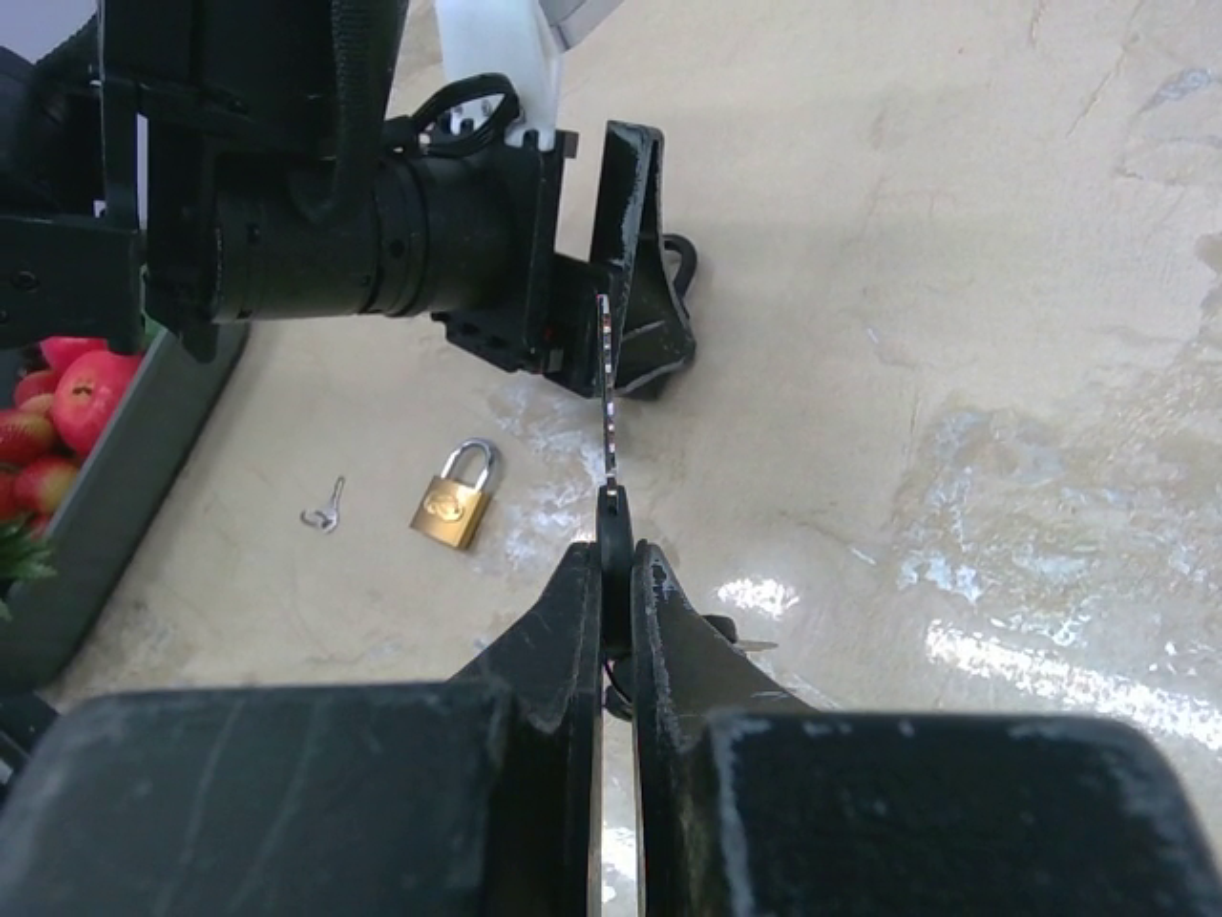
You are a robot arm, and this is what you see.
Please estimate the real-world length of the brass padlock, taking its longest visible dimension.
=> 2.3 inches
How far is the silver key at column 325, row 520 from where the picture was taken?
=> 17.3 inches
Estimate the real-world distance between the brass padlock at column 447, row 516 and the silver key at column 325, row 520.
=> 4.1 inches
